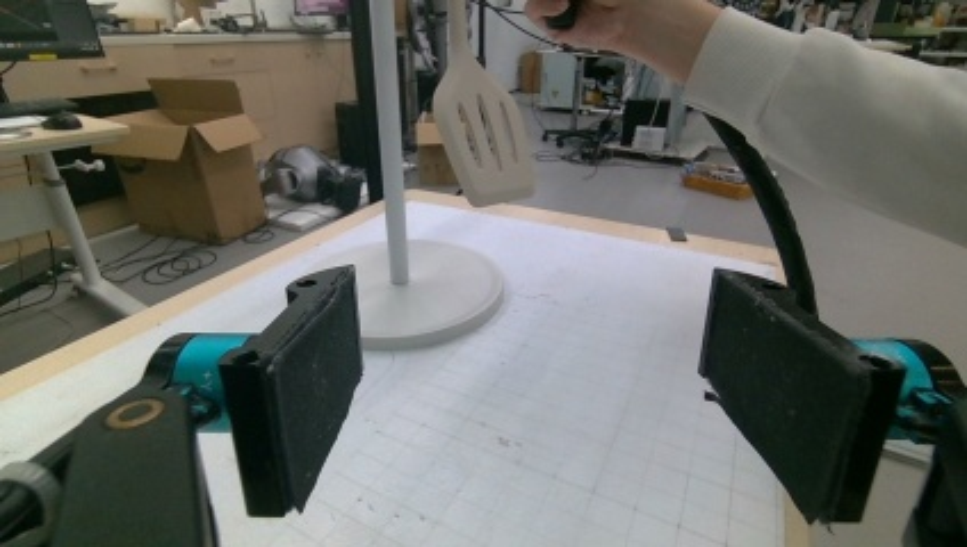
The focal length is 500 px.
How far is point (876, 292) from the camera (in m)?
1.986
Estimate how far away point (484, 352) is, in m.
0.413
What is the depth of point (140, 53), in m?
2.254
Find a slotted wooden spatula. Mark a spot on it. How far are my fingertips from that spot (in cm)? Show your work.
Where the fingertips would meet: pixel (525, 306), depth ≈ 11.4 cm
Slotted wooden spatula: pixel (484, 137), depth ≈ 34.1 cm
Forward = object depth - fingertip depth = 34.1 - 11.4 = 22.7 cm
Right of the fingertips ≈ -0.9 cm
Down from the fingertips ≈ -10.1 cm
Total distance = √(forward² + right² + down²) = √(22.7² + (-0.9)² + (-10.1)²) = 24.9 cm
